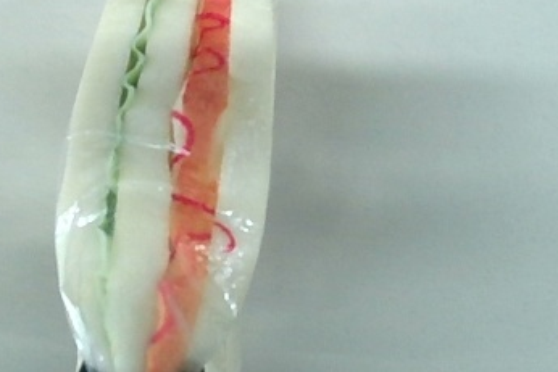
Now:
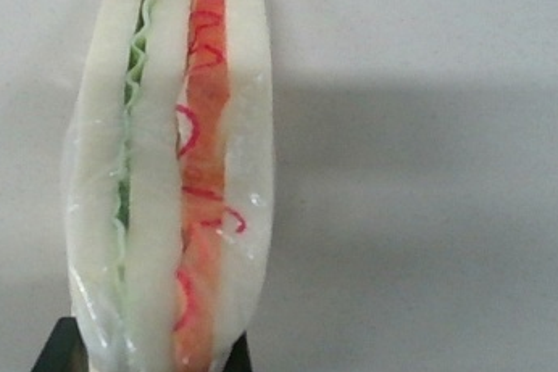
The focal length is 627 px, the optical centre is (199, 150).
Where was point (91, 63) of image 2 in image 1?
moved
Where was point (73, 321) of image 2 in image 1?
on the gripper
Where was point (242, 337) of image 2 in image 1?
on the gripper
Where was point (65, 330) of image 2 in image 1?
on the gripper
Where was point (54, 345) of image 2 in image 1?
on the gripper
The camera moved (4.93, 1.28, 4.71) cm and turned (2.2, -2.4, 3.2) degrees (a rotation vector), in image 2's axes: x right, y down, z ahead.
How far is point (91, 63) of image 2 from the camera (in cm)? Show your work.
In image 1: it moved, so can't triangulate
Depth by eye ≈ 16.1 cm
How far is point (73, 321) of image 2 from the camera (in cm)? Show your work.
In image 1: it moves with the camera, so can't triangulate
Depth by eye ≈ 15.5 cm
